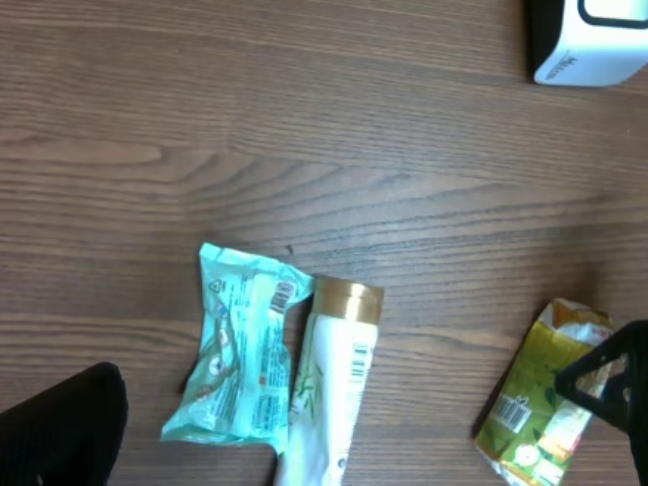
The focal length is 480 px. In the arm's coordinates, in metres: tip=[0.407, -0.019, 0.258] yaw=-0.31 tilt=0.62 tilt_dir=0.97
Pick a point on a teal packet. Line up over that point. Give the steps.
Teal packet: at (231, 412)
Going straight down, the gripper lands at: (293, 315)
Gap right in the image: about -0.039 m
Gap up in the image: about -0.060 m
Image right, in the arm's axes = (cos(yaw), sin(yaw)) = (cos(-0.31), sin(-0.31)) = (0.952, -0.305)
Image up, in the arm's axes = (-sin(yaw), cos(yaw)) = (0.305, 0.952)
Move = gap right * image right + gap up * image up = -0.039 * (0.952, -0.305) + (-0.060) * (0.305, 0.952) = (-0.055, -0.045) m
Goal = tip + move = (0.407, -0.019) + (-0.055, -0.045) = (0.352, -0.064) m
Length of the move = sqrt((-0.055)^2 + (-0.045)^2) = 0.071 m
Already lined up (within 0.02 m)? 0.071 >= 0.02, so no
